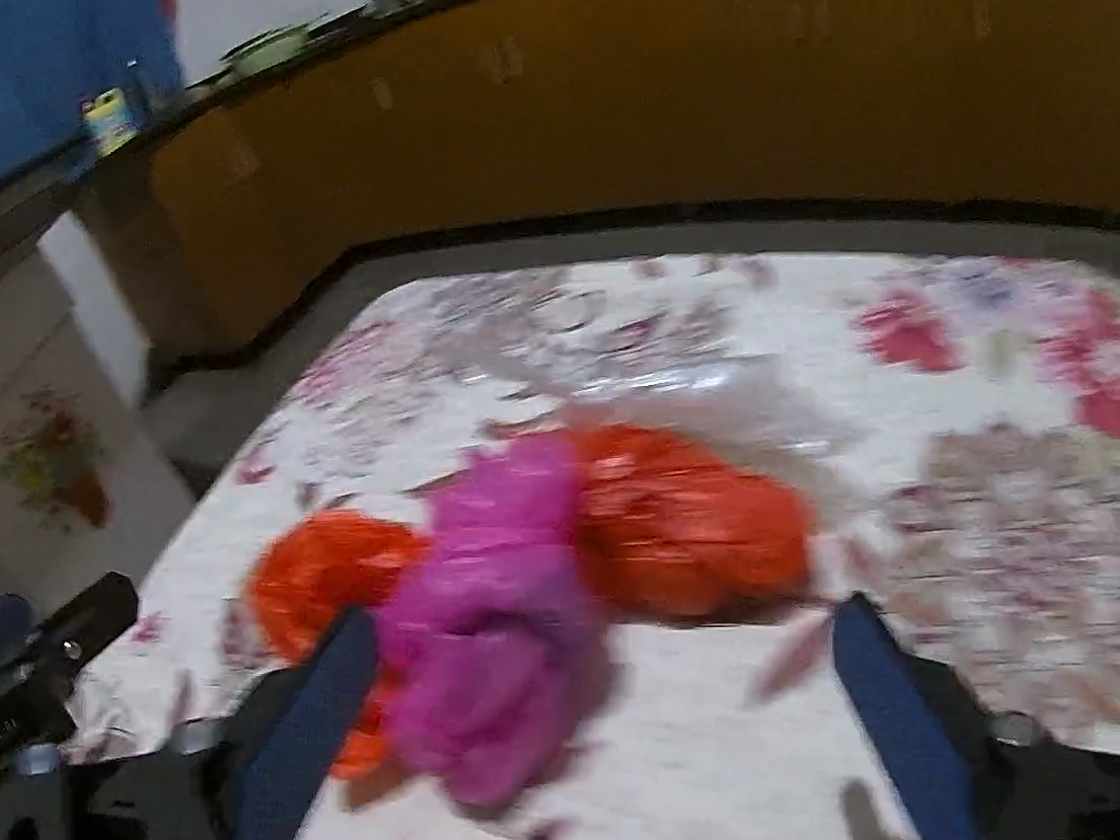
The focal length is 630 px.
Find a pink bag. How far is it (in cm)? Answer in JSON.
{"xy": [498, 638], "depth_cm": 15.9}
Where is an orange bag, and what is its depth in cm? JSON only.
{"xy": [690, 537], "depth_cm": 19.3}
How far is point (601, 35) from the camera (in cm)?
128.3
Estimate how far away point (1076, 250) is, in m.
1.158
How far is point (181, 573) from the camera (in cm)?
28.0
